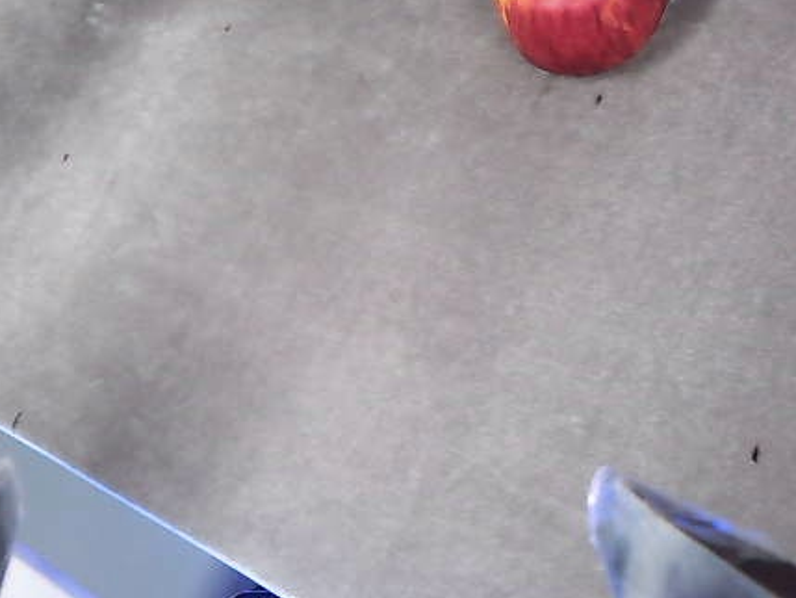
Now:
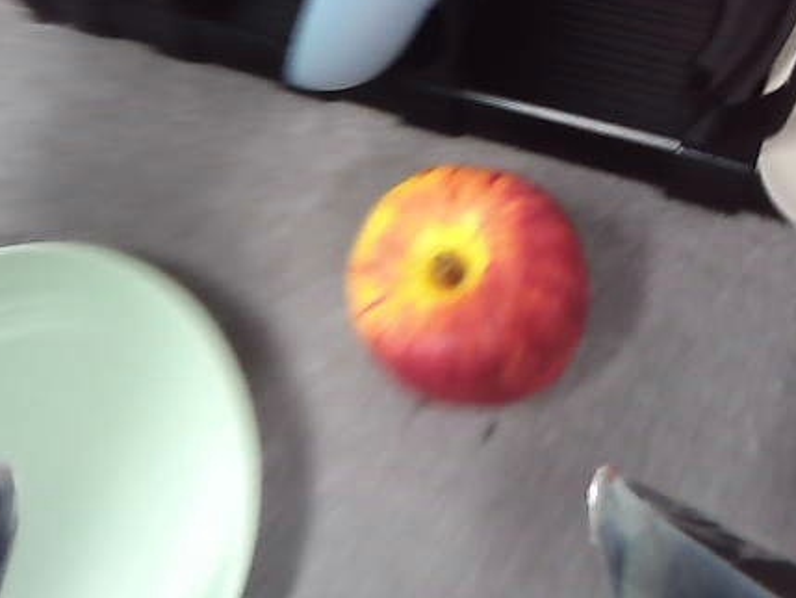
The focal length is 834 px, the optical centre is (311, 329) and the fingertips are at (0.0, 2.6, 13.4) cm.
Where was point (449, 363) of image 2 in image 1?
[563, 12]
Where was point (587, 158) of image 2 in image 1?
out of view
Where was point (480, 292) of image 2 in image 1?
out of view
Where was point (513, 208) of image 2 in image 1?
out of view
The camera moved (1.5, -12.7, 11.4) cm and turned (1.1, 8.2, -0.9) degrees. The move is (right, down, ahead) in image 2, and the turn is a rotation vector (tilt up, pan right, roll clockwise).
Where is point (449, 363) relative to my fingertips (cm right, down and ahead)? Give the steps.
In image 1: (563, 12)
Lens distortion: small
Corrected for the turn = (563, 12) rotated by (-1.1, -8.2, 0.9) degrees = (441, 43)
Disparity in y = 43 - 363 = -320 px
Pixels from centre = 43 - 329 = -286 px
Depth = (focal length × move down - pixels from centre × move ahead) / disparity = (834 × (-12.7) - (-286) × 11.4) / (-320) = (-10591.8 - (-3260.4)) / (-320) = -7331.4 / (-320) = 22.9 cm
Right of the camera = (x - centre x) × depth / focal length = (449 - 311) × 22.9 / 834 = 3.8 cm
Down from the camera = (y - centre y) × depth / focal length = (363 - 329) × 22.9 / 834 = 0.9 cm
From the fingertips = (right, down, depth) - fingertips = (3.8, 0.9, 22.9) - (0.0, 2.6, 13.4) = (3.8, -1.7, 9.5) cm
Would closing now pinch that exact spot? no
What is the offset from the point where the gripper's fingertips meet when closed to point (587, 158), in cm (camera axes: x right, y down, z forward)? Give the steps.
In image 1: out of view, so can't triangulate
Depth by eye ≈ 29.8 cm
Right of the camera = (x - centre x) × depth / focal length = (587 - 311) × 29.8 / 834 = 9.9 cm
Down from the camera = (y - centre y) × depth / focal length = (158 - 329) × 29.8 / 834 = -6.1 cm
From the fingertips = (right, down, depth) - fingertips = (9.9, -6.1, 29.8) - (0.0, 2.6, 13.4) = (9.9, -8.7, 16.4) cm
Would closing now pinch that exact spot? no
